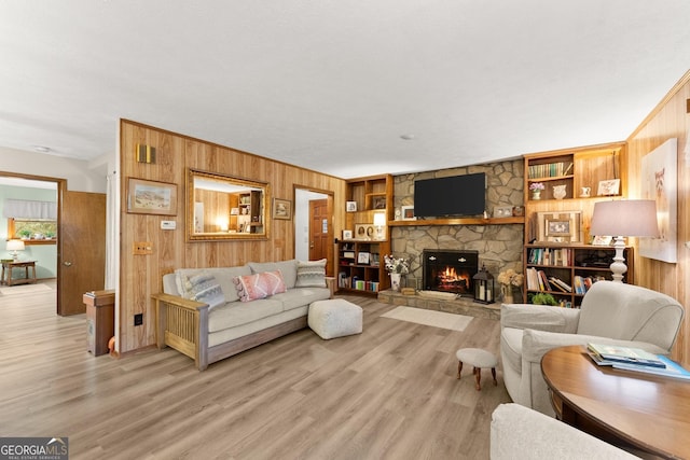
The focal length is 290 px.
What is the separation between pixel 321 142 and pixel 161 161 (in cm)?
192

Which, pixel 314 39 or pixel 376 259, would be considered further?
pixel 376 259

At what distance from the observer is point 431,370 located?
2816 mm

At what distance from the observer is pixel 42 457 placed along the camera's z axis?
5.76 feet

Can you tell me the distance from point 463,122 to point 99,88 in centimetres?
341

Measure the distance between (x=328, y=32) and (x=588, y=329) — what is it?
2.82 meters

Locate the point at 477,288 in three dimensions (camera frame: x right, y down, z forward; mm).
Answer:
(2241, 988, 4941)

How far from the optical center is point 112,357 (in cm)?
306

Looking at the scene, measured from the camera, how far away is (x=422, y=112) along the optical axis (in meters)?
2.91

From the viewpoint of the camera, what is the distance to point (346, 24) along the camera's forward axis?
1676 mm

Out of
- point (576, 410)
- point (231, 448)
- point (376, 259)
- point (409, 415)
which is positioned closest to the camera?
point (576, 410)

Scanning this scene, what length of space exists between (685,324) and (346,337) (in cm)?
307

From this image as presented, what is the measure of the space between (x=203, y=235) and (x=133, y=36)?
241cm

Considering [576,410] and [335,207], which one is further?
[335,207]

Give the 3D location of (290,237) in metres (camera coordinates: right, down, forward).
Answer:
(-0.95, 0.13, 5.08)

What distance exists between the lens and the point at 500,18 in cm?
164

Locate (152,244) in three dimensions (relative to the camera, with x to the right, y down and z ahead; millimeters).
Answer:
(-2178, 159, 3295)

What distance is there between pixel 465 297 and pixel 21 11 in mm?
5739

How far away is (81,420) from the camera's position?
6.63 ft

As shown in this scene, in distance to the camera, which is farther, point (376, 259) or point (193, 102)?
point (376, 259)

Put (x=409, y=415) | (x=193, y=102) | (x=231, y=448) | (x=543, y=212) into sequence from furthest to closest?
1. (x=543, y=212)
2. (x=193, y=102)
3. (x=409, y=415)
4. (x=231, y=448)

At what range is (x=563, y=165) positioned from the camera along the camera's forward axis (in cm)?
427

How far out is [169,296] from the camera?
3156 millimetres
